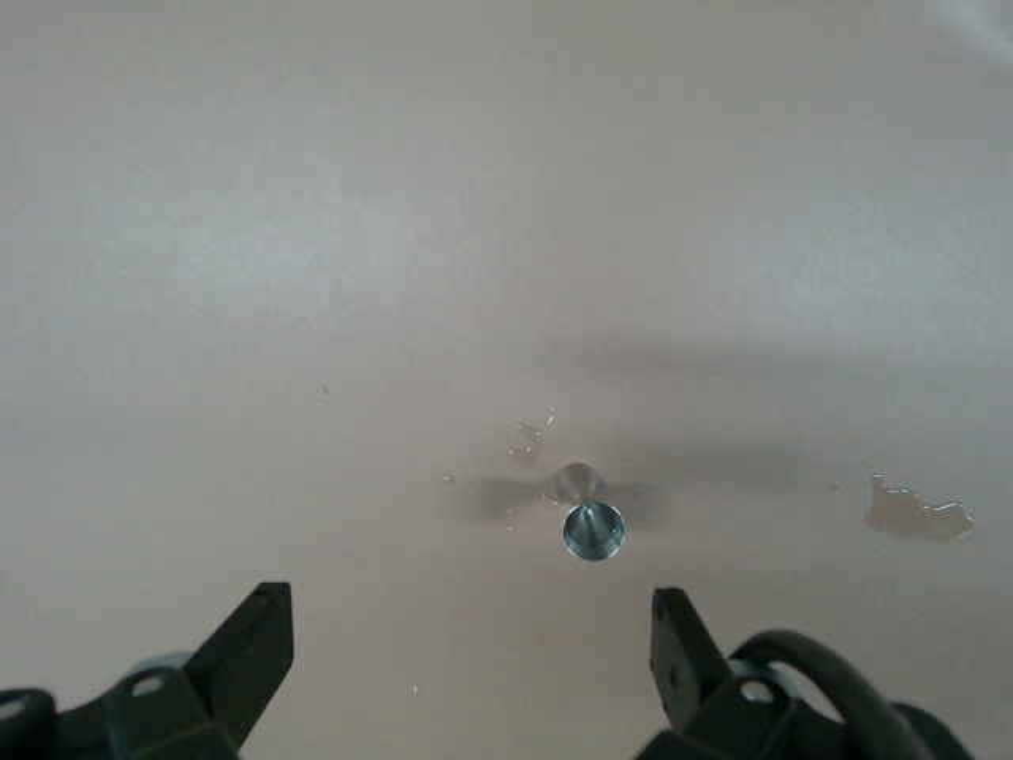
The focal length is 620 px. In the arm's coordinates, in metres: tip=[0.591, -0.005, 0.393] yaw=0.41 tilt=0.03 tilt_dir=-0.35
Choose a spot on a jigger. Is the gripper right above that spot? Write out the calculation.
Jigger: pixel (594, 529)
Spot straight below the gripper: (491, 406)
Gap right in the picture ≈ 0.079 m
Gap up in the picture ≈ -0.084 m
Picture right, in the arm's axes = (cos(yaw), sin(yaw)) = (cos(0.41), sin(0.41)) = (0.917, 0.399)
Picture up, in the arm's axes = (-sin(yaw), cos(yaw)) = (-0.399, 0.917)
Move = gap right · picture right + gap up · picture up = 0.079 · (0.917, 0.399) + (-0.084) · (-0.399, 0.917) = (0.106, -0.046) m
Target = tip + move = (0.591, -0.005) + (0.106, -0.046) = (0.697, -0.051) m
Distance to move = √(0.106² + (-0.046)²) = 0.116 m
Lined up (within 0.02 m)? 0.116 ≥ 0.02, so no
